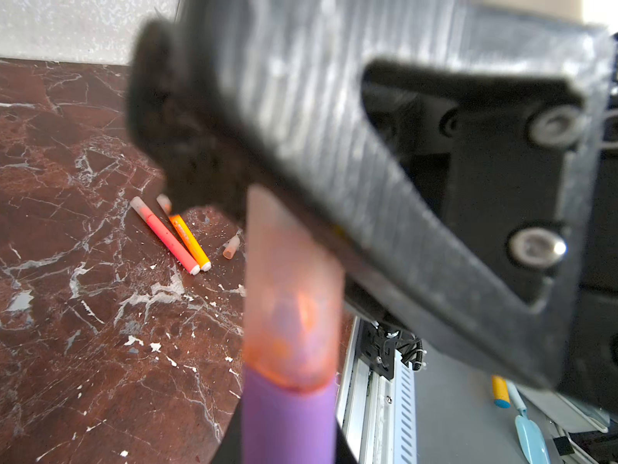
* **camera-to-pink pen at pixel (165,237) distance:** 13.2 in
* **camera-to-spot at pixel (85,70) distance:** 18.4 in
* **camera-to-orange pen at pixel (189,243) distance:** 13.9 in
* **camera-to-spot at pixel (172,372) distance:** 10.1 in
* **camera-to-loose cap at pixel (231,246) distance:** 15.7 in
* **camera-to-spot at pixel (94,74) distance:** 18.8 in
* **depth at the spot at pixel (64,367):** 8.2 in
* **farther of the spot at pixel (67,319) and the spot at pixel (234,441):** the spot at pixel (67,319)
